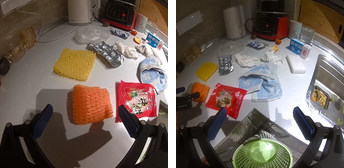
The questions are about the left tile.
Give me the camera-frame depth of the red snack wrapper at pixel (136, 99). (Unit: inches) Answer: 5.9 inches.
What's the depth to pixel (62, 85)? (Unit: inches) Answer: 7.0 inches.
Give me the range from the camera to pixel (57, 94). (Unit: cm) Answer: 16.9 centimetres.
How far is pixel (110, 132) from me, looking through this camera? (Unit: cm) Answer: 12.6 centimetres.
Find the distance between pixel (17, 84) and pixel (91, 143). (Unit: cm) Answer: 25.5 centimetres.
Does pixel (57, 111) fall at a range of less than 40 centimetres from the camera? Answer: Yes.
